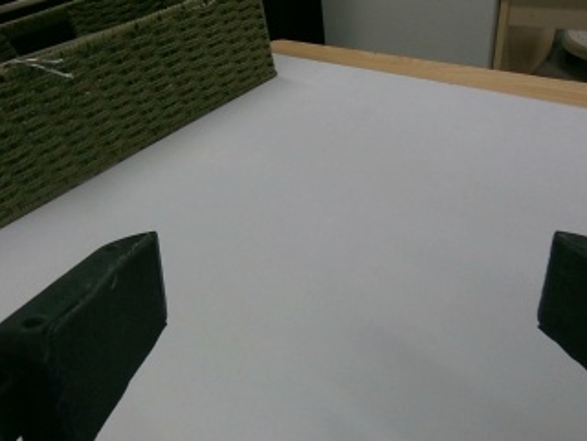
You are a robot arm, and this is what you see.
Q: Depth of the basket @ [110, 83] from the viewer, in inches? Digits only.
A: 16.0
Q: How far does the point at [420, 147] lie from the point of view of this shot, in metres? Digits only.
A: 0.352
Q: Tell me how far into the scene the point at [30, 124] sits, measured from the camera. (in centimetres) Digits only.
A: 37.1
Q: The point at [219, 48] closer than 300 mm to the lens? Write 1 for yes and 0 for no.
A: 0
